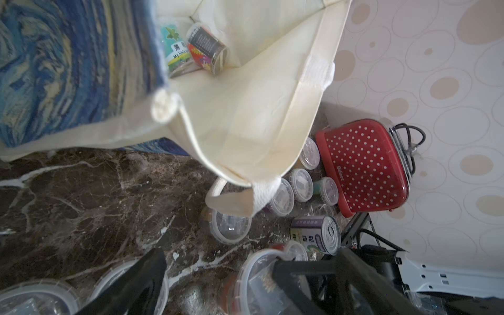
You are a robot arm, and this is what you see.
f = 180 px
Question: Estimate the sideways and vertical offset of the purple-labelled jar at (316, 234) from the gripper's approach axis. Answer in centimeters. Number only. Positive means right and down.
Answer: [13.8, 21.1]

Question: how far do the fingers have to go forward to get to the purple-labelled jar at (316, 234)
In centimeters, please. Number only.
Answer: 19.7

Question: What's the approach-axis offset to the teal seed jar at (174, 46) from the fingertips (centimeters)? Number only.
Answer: 26.2

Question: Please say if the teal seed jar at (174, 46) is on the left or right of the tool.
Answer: left

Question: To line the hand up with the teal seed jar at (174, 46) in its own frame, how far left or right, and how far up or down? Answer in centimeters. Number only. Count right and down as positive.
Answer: [-11.9, -10.9]

